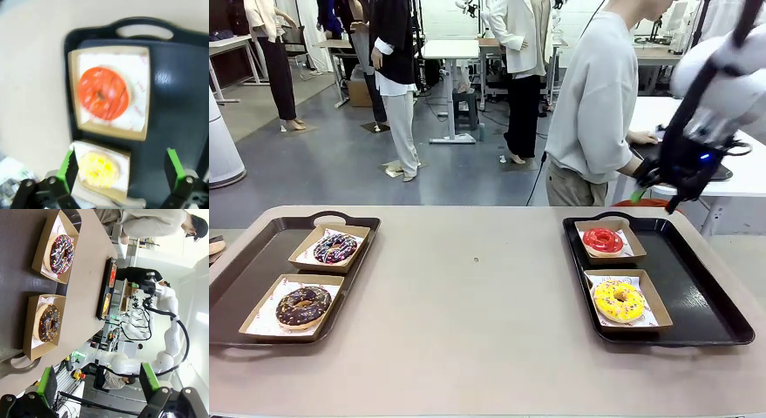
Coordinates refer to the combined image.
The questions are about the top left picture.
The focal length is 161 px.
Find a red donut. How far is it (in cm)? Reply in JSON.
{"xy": [103, 93], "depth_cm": 25.6}
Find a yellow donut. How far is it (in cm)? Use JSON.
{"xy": [96, 168], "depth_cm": 32.5}
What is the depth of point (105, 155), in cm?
31.2
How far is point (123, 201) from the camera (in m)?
0.355
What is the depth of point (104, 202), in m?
0.427
